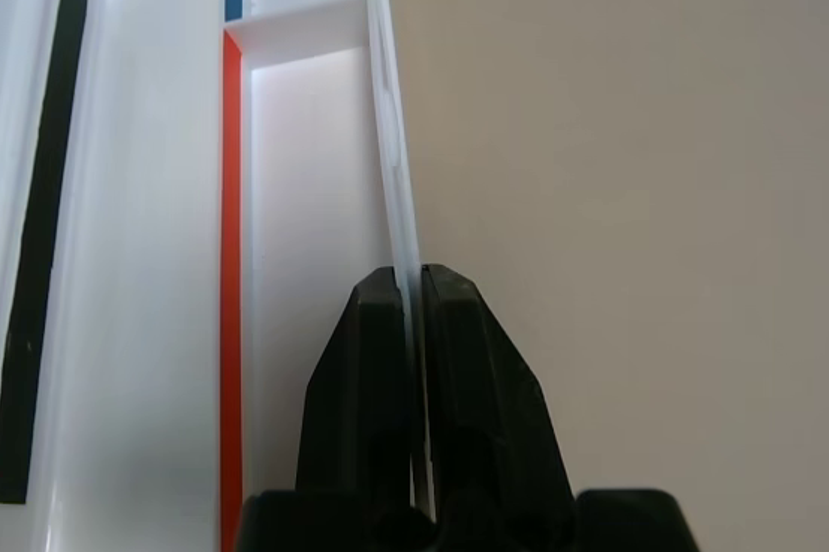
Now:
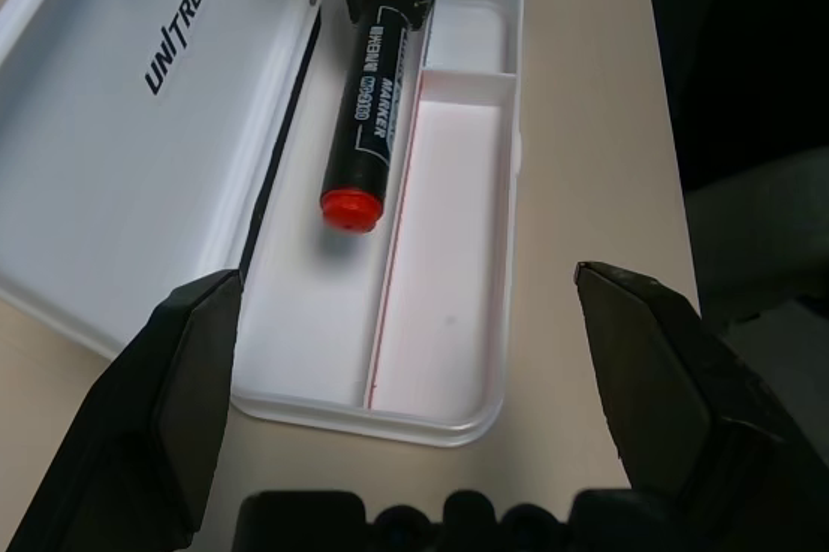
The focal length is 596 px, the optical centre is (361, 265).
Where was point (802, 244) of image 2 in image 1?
out of view
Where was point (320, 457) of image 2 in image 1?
out of view
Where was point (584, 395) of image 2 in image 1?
out of view
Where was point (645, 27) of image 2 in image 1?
out of view
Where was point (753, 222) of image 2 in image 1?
out of view
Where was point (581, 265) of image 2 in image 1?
on the gripper
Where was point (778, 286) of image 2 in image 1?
out of view
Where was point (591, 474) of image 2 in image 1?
out of view
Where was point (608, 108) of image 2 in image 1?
out of view
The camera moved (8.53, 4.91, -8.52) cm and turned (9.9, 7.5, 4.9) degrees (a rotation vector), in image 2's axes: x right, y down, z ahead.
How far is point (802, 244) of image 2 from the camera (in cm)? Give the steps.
Same point in image 1: out of view, so can't triangulate
Estimated depth: about 34.0 cm
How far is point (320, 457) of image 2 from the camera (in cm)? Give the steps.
Same point in image 1: out of view, so can't triangulate
Estimated depth: about 16.1 cm
